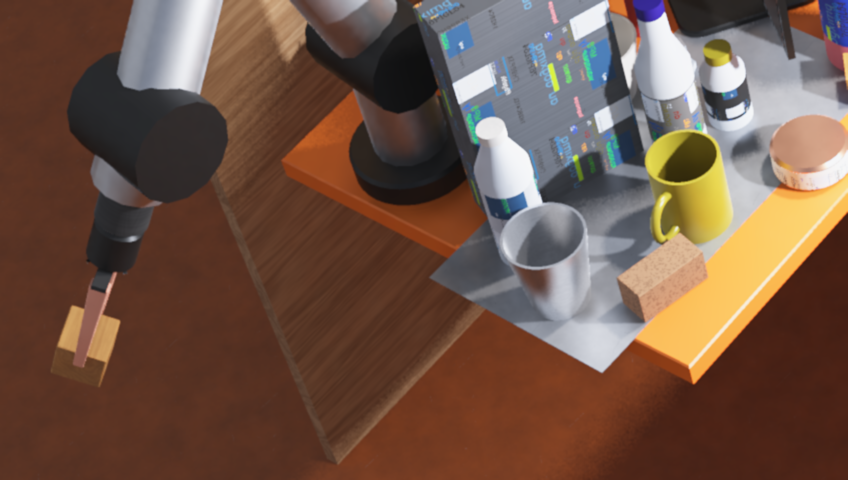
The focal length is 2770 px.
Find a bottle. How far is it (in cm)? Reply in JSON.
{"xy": [664, 75], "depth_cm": 288.7}
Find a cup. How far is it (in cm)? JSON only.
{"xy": [550, 258], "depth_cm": 291.6}
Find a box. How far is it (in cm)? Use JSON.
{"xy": [662, 277], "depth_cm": 284.3}
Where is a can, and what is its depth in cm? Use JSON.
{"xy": [810, 152], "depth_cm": 292.1}
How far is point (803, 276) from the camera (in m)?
3.727
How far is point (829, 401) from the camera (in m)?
3.579
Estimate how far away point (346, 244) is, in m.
3.521
